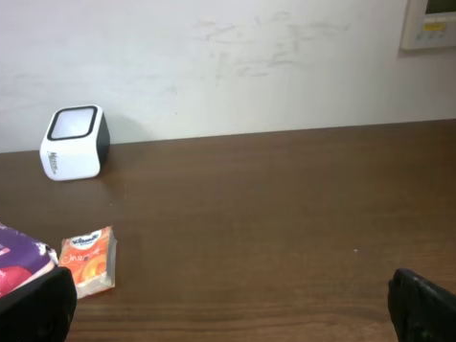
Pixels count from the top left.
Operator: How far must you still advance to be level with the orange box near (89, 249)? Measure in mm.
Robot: 190 millimeters.
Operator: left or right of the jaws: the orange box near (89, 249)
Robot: Left.
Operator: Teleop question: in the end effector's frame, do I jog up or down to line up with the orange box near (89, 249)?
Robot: Down.
